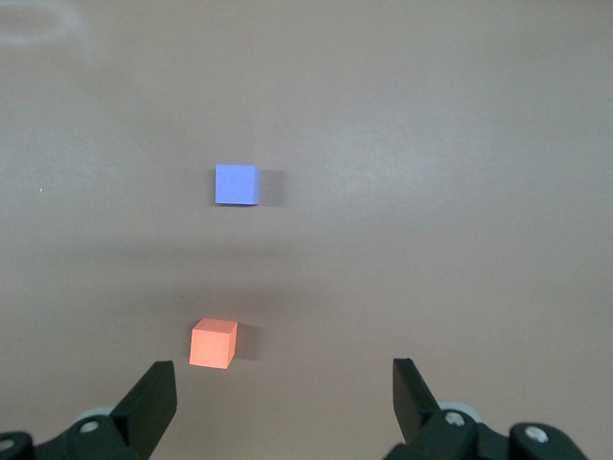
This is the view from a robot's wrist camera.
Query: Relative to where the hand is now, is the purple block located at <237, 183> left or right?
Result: Left, I think.
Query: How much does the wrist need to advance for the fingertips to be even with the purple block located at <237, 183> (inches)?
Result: Close to 16.4 inches.
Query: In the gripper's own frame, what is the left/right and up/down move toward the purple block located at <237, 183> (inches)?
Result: You'd move 3.7 inches left and 3.4 inches up.
